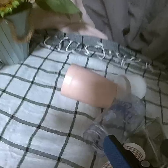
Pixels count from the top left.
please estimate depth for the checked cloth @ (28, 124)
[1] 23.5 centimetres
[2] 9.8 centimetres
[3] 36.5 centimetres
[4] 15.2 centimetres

[1] 23.5 centimetres

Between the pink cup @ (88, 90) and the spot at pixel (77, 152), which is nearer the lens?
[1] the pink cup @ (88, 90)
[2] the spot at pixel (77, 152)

[2] the spot at pixel (77, 152)

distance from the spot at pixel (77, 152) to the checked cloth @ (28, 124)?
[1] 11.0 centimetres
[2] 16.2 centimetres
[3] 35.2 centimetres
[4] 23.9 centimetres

[1] 11.0 centimetres

